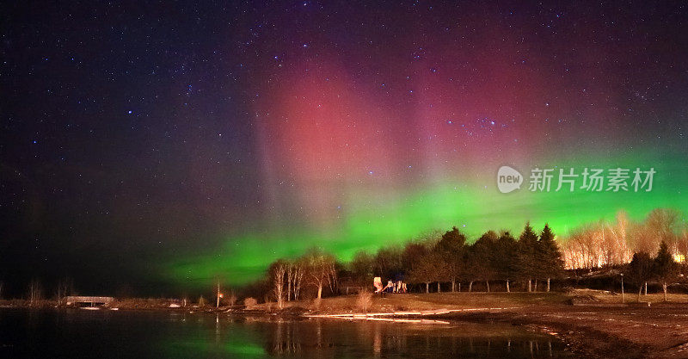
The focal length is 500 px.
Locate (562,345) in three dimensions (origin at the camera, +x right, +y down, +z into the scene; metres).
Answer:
(14.79, 11.26, 34.03)

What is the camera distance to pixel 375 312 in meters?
79.9

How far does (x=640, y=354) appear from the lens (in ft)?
90.1

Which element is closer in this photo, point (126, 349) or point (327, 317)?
point (126, 349)

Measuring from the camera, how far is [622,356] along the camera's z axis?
27.5 metres

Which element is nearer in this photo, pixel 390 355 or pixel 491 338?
pixel 390 355

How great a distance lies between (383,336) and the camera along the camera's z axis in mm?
41406

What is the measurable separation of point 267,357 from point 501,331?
80.5 ft

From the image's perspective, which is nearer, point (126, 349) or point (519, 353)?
point (519, 353)

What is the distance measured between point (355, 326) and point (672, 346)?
104ft

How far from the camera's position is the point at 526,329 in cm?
4781

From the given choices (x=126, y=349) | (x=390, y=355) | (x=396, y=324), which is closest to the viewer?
(x=390, y=355)

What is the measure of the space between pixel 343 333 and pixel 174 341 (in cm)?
1460

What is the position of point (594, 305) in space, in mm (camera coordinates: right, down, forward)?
(37600, 18832, 75250)

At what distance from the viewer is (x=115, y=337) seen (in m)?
46.2

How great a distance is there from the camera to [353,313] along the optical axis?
77.2 meters

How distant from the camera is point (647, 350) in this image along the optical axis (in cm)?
2795

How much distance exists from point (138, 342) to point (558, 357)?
106 feet

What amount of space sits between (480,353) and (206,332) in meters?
30.4

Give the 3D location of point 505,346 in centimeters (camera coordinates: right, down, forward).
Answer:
(1090, 1128, 3391)

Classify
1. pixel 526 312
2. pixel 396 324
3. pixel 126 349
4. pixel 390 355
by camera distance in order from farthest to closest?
pixel 526 312, pixel 396 324, pixel 126 349, pixel 390 355

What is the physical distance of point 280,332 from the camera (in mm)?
48438

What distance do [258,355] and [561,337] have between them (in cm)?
2400
